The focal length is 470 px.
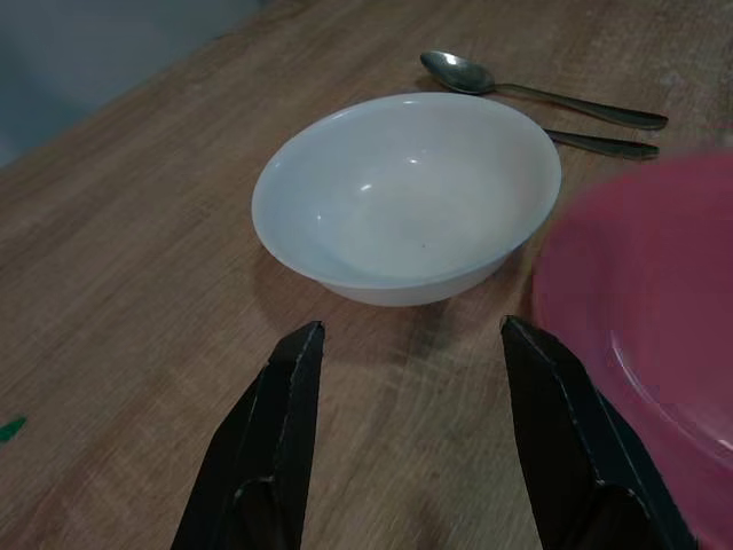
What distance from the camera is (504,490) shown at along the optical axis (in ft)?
0.545

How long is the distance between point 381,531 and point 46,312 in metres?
0.233

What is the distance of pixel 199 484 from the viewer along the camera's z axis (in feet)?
0.218

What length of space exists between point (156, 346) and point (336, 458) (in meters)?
0.117

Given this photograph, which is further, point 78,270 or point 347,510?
point 78,270

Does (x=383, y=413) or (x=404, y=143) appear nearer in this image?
(x=383, y=413)

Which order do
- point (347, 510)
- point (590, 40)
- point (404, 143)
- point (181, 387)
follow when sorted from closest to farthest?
point (347, 510), point (181, 387), point (404, 143), point (590, 40)

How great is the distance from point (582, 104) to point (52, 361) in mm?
360

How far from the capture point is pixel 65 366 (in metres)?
0.242

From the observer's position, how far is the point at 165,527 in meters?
0.178

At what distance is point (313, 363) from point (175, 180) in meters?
0.293

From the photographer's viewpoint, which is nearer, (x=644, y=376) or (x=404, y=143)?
(x=644, y=376)

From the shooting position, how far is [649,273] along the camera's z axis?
22.0 cm

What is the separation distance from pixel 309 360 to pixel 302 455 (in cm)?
1.9

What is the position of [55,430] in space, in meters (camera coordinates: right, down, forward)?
(-0.146, 0.074, 0.216)

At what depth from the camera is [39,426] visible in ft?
0.717

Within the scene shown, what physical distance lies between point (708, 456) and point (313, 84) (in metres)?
0.376

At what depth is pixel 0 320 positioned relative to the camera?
273 mm

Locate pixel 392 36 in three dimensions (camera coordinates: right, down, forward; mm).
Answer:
(22, -228, 450)

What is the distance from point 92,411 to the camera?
8.64 inches

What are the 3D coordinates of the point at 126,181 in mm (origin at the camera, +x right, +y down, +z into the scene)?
(-185, -69, 354)

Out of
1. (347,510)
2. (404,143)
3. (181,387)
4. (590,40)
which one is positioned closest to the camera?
(347,510)

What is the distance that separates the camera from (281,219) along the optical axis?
24.0cm
